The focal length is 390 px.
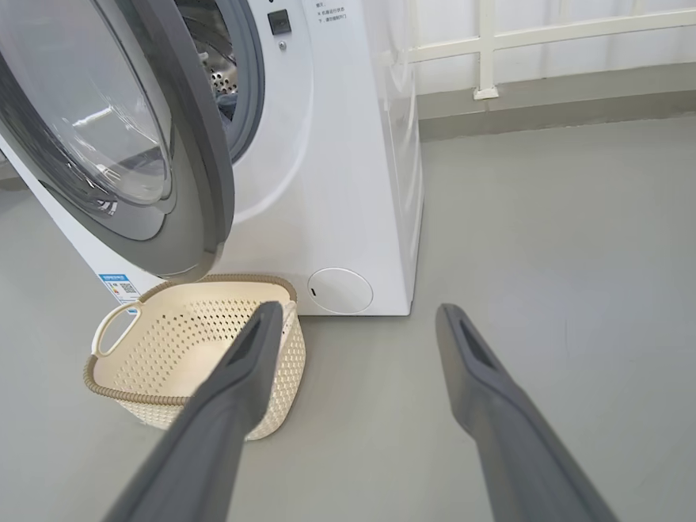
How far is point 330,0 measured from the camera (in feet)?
1.147

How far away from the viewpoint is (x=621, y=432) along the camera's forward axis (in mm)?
430

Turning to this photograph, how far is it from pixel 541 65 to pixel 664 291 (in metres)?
0.791

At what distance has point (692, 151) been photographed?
82.4 centimetres

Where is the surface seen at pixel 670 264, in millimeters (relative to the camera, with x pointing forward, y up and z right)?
(597, -6, 501)

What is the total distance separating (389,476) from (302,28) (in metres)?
0.491

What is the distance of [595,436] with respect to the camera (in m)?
0.433

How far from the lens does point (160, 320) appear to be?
622mm

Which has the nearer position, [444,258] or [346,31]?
[346,31]

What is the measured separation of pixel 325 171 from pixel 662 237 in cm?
59.0

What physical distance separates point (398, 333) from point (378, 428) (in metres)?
0.155

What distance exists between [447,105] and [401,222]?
2.340ft

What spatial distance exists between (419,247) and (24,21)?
0.660 meters

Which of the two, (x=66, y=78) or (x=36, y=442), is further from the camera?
(x=36, y=442)

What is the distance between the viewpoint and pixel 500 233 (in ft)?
2.461

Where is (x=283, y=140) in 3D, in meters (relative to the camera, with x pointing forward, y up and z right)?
(0.469, 0.146, -0.078)

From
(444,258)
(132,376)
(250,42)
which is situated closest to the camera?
(250,42)

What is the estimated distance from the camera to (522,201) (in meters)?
0.819

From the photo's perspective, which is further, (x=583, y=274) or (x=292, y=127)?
(x=583, y=274)

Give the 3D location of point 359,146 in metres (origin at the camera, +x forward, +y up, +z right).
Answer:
(0.438, 0.129, 0.012)

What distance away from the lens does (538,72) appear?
1.090 m

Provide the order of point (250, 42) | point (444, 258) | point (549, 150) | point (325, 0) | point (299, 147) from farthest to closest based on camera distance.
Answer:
point (549, 150) → point (444, 258) → point (299, 147) → point (250, 42) → point (325, 0)

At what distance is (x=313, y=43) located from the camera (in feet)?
1.235
